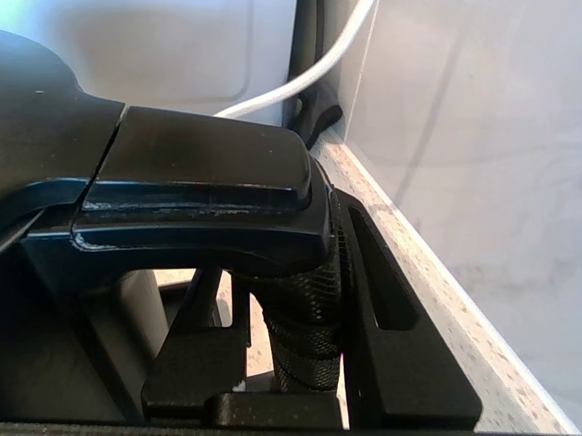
How far is the spot at (444, 200) from where the picture was taken? -> 256 mm.
Could you figure out which of the spot at (577, 215) and the spot at (410, 255) is farther away? -> The spot at (410, 255).
What's the depth to the spot at (577, 162)? -> 177 mm.
If I'm looking through this camera, how far away is the spot at (60, 45)? -> 287 mm.
Is the gap between the camera and the spot at (343, 175) smaller than 200 mm? Reply YES or NO. -> NO.
dist the spot at (430, 42) to the spot at (444, 200)? -> 100 mm.
How far off is the spot at (410, 255) from the spot at (577, 215)? -> 110 mm.
depth of the spot at (430, 42) -> 252 mm.
